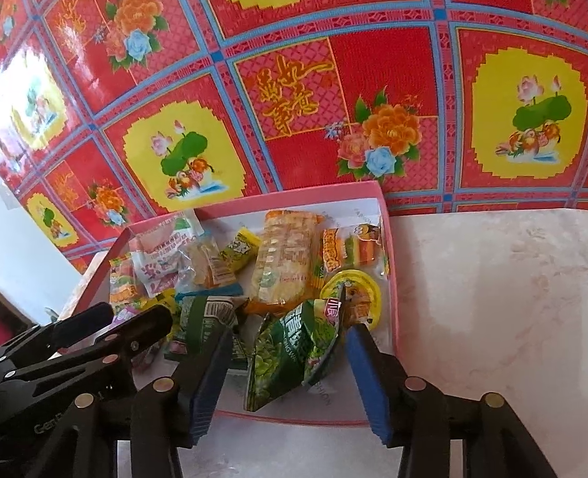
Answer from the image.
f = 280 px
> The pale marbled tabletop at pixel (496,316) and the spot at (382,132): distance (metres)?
0.143 m
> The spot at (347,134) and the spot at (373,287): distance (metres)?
0.107 m
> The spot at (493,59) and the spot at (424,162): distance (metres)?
0.097 m
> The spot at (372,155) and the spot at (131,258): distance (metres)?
0.225 m
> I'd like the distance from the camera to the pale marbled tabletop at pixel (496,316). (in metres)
0.132 m
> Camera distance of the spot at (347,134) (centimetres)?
18.6 cm
